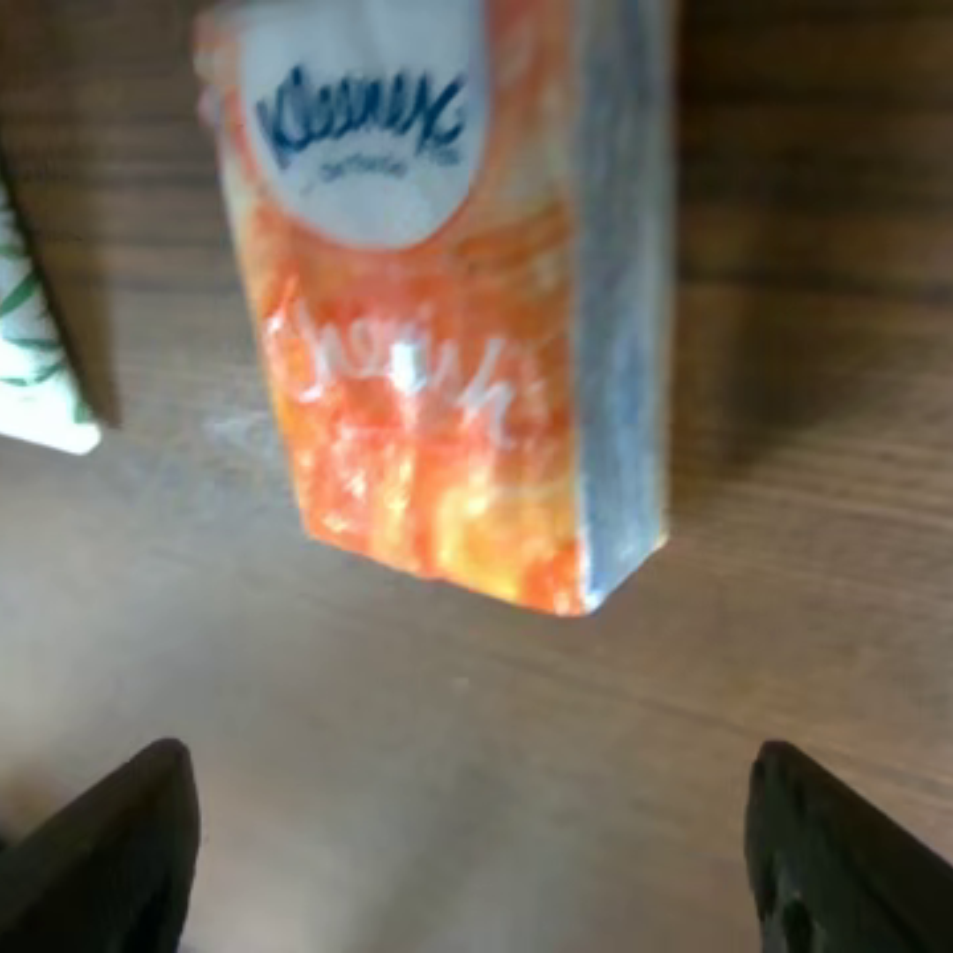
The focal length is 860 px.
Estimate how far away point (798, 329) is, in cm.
10.4
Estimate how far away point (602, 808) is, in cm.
16.8
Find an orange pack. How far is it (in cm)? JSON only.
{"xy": [443, 128], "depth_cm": 8.6}
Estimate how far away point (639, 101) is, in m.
0.093
